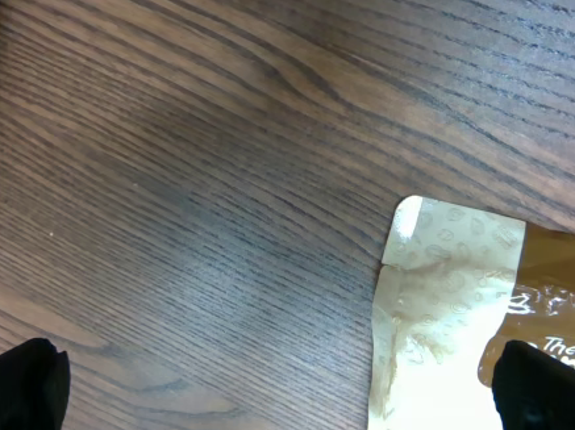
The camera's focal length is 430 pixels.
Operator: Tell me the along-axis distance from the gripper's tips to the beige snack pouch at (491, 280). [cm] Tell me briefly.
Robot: About 6.0 cm, forward only.
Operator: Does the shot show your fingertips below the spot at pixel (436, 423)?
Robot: No.
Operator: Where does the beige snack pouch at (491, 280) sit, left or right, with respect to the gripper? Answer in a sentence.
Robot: That's right.
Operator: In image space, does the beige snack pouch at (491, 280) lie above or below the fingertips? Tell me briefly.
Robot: In the photo, the beige snack pouch at (491, 280) is above the fingertips.
